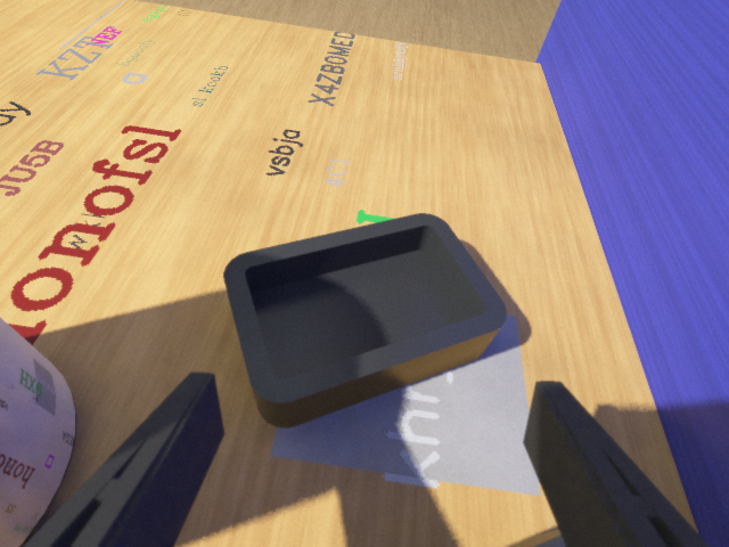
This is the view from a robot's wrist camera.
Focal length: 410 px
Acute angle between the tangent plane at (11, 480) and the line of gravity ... 0°
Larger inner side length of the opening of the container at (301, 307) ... 7.0 cm
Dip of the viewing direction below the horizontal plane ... 51°
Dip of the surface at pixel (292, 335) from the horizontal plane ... 0°
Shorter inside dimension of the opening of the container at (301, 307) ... 4.2 cm
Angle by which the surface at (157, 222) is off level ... 0°
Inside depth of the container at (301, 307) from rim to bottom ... 1.4 cm
